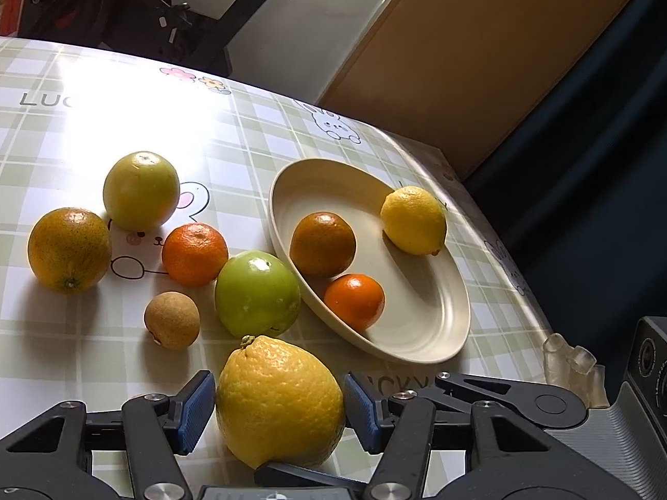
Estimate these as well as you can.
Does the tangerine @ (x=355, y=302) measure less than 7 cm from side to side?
Yes.
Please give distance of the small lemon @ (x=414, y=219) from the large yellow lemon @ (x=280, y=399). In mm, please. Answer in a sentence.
The 3D distance between the small lemon @ (x=414, y=219) and the large yellow lemon @ (x=280, y=399) comes to 227 mm.
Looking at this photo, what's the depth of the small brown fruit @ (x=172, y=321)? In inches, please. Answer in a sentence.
The small brown fruit @ (x=172, y=321) has a depth from the camera of 6.8 in.
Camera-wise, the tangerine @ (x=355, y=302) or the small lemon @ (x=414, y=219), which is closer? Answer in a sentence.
Between the tangerine @ (x=355, y=302) and the small lemon @ (x=414, y=219), the one that comes first in depth is the tangerine.
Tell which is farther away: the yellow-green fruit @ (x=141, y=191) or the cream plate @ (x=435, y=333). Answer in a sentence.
Seen from the camera, of the yellow-green fruit @ (x=141, y=191) and the cream plate @ (x=435, y=333) the further one is the cream plate.
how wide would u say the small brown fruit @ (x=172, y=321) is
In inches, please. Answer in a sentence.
The real-world width of the small brown fruit @ (x=172, y=321) is close to 1.1 in.
